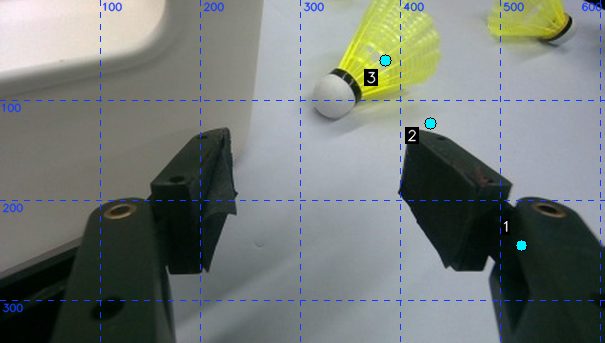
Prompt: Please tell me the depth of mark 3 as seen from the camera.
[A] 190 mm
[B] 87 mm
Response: [A]

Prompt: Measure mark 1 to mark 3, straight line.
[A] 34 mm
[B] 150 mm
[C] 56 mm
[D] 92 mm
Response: [B]

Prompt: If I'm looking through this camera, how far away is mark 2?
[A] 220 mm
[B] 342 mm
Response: [A]

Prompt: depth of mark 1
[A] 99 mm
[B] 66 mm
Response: [B]

